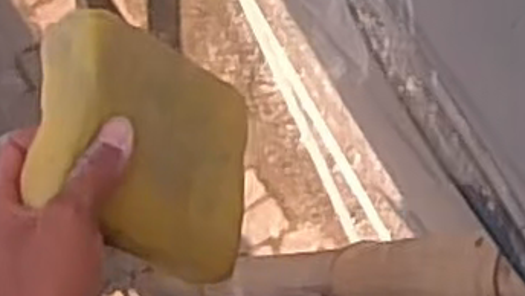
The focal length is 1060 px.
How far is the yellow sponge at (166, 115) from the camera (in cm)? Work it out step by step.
Edge pixels: (52, 24), (229, 277)
Actual size: about 17.1 cm
Size in the image = sqrt((229 - 52)^2 + (277 - 24)^2) = 309 px
Distance = focal length * actual size / size in the image = 1060 * 17.1 / 309 = 58.7 cm
